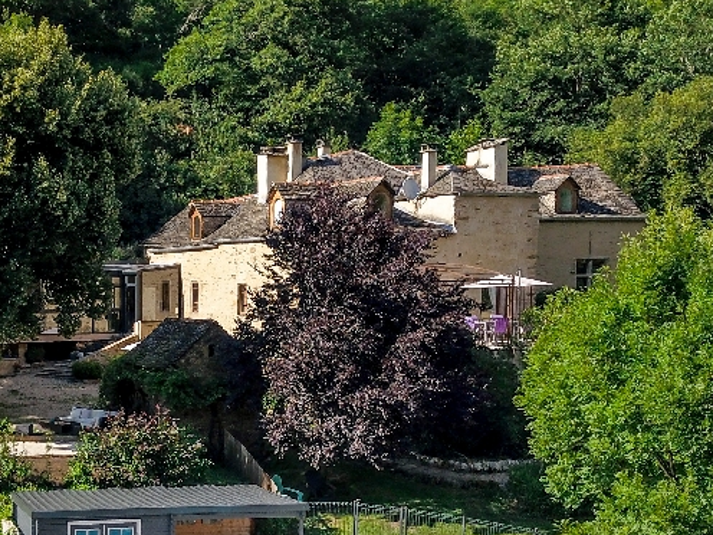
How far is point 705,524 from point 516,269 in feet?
89.8

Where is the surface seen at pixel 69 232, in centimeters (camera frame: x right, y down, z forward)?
(-782, -96, 3484)

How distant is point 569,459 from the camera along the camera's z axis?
2396 cm

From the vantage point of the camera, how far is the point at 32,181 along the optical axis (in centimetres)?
3429

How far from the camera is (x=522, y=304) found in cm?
4746

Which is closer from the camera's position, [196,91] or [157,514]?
[157,514]

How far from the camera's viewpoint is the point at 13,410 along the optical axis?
3967 cm

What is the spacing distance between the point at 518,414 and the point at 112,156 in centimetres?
1456

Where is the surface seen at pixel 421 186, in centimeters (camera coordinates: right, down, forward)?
(247, -306, 4873)

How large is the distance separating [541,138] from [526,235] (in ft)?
70.9

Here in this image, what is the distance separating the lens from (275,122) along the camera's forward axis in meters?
65.0

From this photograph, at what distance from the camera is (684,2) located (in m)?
73.6

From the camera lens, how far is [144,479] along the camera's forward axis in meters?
29.4

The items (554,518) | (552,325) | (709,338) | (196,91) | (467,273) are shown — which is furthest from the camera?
(196,91)

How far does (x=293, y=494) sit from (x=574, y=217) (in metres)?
22.2

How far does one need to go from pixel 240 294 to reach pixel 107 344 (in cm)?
1163

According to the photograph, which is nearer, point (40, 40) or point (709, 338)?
point (709, 338)

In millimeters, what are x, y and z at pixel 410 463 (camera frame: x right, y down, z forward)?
(1610, 5846, 37824)

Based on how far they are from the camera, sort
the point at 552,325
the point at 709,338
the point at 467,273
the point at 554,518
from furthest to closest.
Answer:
the point at 467,273 → the point at 554,518 → the point at 552,325 → the point at 709,338

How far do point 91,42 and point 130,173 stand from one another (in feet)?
133

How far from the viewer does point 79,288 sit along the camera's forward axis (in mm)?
36422

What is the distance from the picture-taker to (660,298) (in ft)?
77.4
